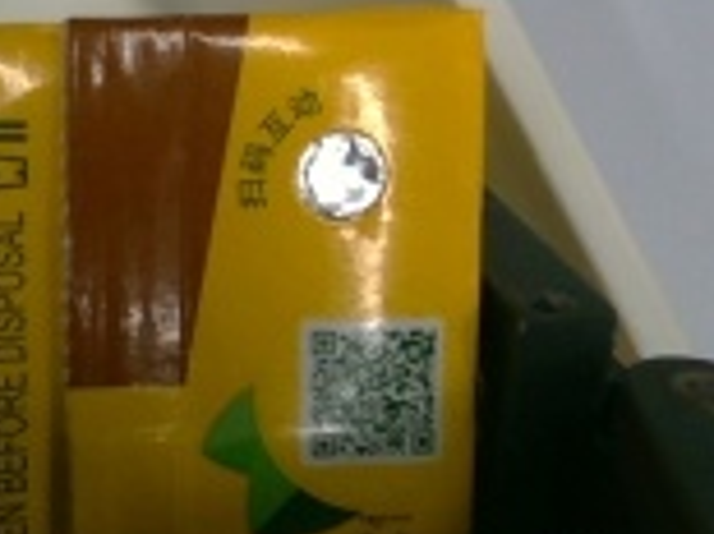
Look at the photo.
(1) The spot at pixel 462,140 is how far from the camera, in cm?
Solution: 7.9
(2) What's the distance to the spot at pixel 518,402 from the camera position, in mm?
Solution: 82
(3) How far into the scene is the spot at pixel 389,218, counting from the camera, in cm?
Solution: 7.8
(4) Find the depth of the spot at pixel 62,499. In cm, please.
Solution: 7.5
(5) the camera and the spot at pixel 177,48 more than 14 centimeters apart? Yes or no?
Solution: no
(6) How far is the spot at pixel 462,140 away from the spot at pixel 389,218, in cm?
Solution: 0.8
